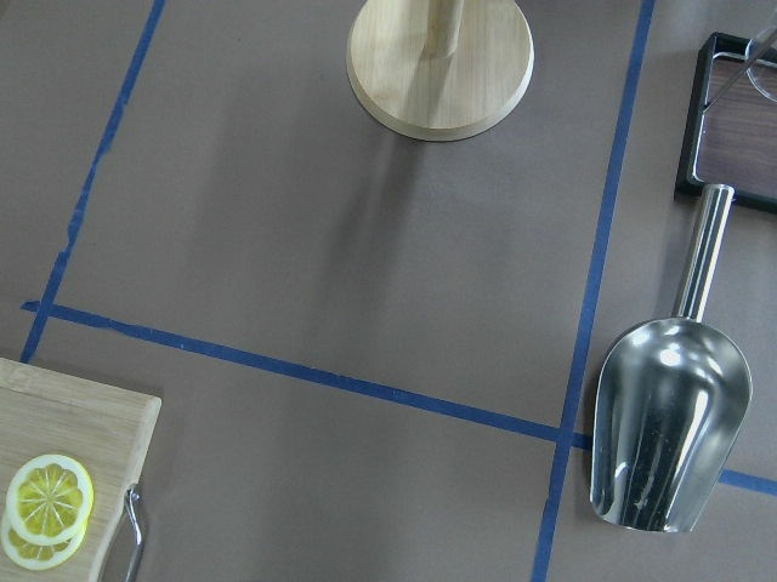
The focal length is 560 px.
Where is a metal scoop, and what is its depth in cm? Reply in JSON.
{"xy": [673, 397], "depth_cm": 36.8}
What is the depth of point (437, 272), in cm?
42.7
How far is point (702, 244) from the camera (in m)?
0.373
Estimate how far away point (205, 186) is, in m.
0.445
